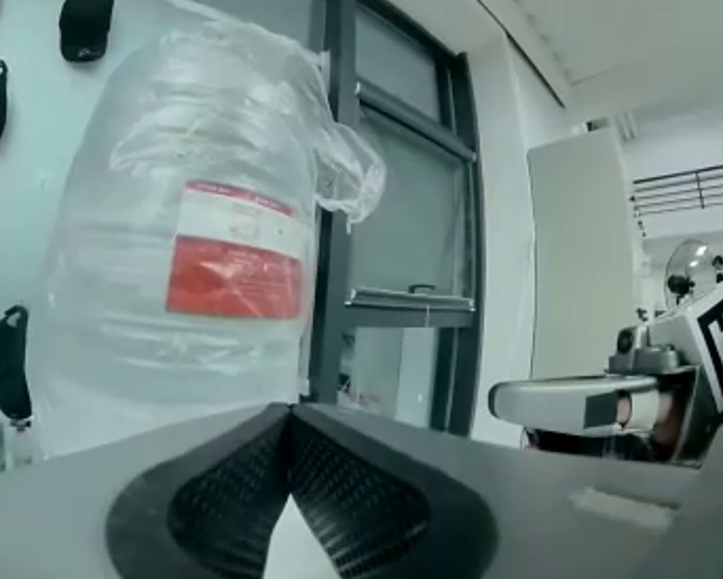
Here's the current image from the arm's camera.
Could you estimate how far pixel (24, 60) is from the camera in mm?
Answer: 392
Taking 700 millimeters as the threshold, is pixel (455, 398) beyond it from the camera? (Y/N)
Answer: Y.
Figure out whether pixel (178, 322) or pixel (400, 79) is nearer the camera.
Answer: pixel (178, 322)
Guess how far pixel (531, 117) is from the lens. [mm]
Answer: 1629
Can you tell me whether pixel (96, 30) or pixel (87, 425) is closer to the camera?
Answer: pixel (87, 425)
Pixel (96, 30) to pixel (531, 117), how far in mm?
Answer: 2044
